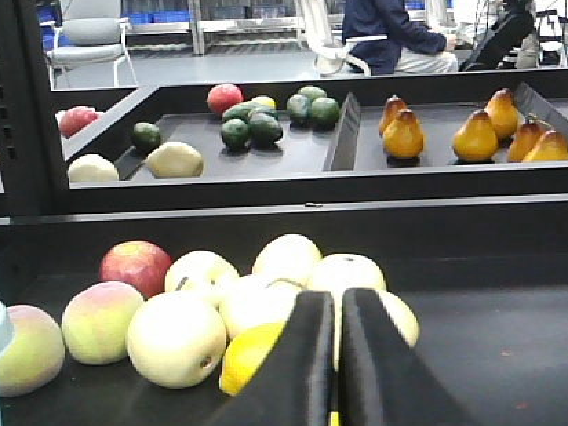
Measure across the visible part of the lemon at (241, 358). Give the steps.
Real size ≈ 6.5 cm
Edge pixels: (221, 388), (267, 322)
Apparent size = sqrt((267 - 221)^2 + (388 - 322)^2) = 80 px
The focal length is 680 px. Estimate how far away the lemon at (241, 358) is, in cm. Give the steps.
Distance = focal length * real size / apparent size = 680 * 6.5 / 80 = 55.2 cm
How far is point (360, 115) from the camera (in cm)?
153.8
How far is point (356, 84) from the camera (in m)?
1.588
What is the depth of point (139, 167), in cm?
124.0
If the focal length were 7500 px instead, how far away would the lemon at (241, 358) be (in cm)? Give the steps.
Distance = focal length * real size / apparent size = 7500 * 6.5 / 80 = 609.4 cm
